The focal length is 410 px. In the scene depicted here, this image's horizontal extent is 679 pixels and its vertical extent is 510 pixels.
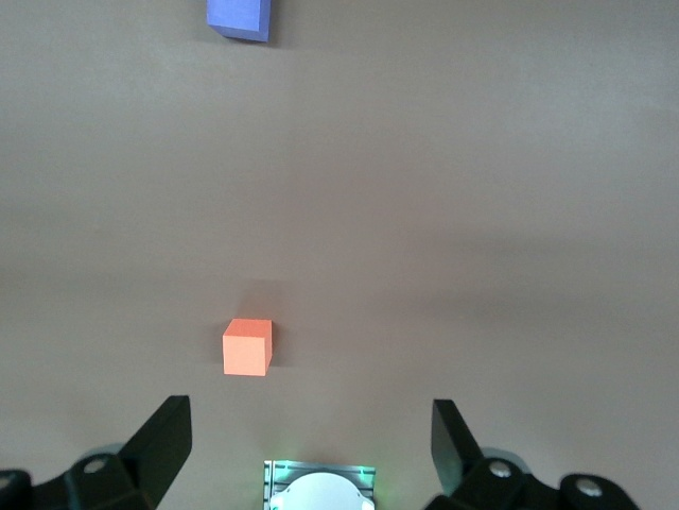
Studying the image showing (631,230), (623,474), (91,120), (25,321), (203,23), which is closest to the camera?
(203,23)

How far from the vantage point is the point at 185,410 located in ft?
0.478

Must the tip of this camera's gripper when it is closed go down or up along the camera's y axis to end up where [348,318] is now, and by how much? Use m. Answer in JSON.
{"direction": "down", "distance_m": 0.035}

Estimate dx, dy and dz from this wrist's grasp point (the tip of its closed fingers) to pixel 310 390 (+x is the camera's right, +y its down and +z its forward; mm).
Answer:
(-42, 160, 511)

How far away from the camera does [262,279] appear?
617 mm

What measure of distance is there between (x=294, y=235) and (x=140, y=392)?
377 millimetres

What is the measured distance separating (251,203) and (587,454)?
712mm

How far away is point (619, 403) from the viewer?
2.240 ft

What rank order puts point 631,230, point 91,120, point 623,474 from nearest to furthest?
point 91,120 → point 631,230 → point 623,474

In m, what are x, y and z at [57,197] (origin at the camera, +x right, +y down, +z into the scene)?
(-0.406, -0.085, 0.580)

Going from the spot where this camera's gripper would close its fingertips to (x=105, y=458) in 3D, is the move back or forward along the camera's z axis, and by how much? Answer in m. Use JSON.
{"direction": "back", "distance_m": 0.055}

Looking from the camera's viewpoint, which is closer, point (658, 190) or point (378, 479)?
point (658, 190)

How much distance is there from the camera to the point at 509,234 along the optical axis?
1.958ft

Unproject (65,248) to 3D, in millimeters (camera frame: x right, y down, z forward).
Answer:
(-410, -13, 602)

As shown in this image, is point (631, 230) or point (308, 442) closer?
point (631, 230)

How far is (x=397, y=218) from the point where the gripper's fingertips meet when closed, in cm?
45.0

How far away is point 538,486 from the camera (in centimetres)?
10.6

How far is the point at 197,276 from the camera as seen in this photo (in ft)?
2.021

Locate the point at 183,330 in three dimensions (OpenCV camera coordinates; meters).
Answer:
(-0.250, 0.117, 0.643)

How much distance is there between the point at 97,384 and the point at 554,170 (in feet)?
2.562

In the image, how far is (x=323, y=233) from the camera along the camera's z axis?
597mm

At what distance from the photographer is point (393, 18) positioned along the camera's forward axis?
515 millimetres

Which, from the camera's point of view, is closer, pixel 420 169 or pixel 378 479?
pixel 420 169

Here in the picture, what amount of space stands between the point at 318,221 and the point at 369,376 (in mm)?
268

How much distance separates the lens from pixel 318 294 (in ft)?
2.049

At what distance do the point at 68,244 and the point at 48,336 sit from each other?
16.2cm

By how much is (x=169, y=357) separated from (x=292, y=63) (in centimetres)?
48.1
